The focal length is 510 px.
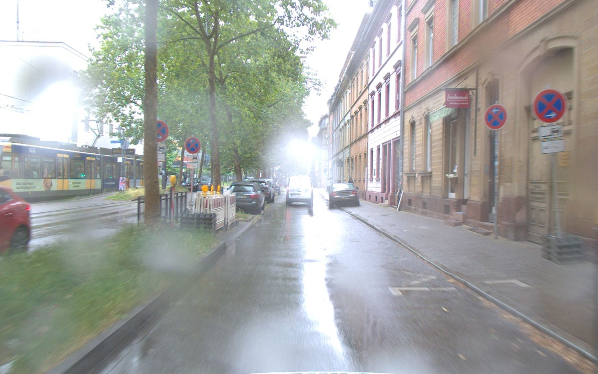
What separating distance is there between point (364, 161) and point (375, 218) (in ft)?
64.7

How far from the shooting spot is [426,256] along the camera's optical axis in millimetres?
10518

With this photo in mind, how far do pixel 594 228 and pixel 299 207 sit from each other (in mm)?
23499

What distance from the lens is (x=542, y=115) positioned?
8.98m

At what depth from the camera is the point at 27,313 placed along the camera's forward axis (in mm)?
5179

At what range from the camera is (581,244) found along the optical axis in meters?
8.76

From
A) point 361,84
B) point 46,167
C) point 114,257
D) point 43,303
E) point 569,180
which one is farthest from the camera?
point 361,84

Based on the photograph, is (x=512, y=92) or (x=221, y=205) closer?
(x=512, y=92)

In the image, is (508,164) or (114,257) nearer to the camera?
(114,257)

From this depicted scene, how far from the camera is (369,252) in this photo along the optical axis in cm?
1113

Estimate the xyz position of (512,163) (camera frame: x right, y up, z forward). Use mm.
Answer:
(5028, 516, 11904)

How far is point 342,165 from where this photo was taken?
189 feet

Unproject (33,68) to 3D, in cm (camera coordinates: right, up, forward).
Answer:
(-2483, 1061, 4766)

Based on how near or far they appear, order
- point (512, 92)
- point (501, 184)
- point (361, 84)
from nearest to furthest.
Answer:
point (512, 92), point (501, 184), point (361, 84)

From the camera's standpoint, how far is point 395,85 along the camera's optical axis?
2682cm

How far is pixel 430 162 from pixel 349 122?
29915 mm

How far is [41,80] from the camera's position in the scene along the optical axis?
158 ft

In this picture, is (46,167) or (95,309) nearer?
(95,309)

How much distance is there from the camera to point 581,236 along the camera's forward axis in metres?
8.75

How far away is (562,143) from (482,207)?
17.0 ft

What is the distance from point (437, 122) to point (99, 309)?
15.6m

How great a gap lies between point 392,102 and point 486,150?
14208 mm

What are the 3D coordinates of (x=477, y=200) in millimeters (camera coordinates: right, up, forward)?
(5113, -364, 14471)
